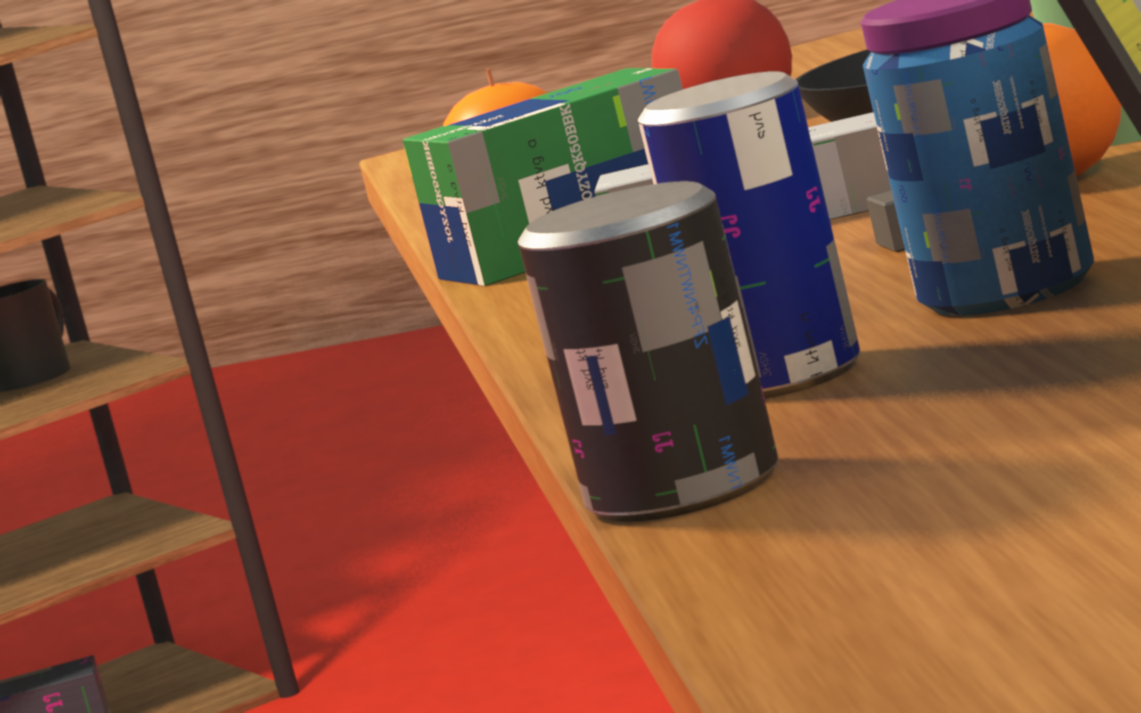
estimated 3D distance, the can at pixel (649, 351) to the surface at (1044, 417): 0.15 m
the surface at (577, 664) depth value: 3.24 m
the can at pixel (649, 351) z-depth: 1.27 m
depth at the jar at pixel (975, 153): 1.46 m
depth at the box at pixel (525, 167): 1.82 m
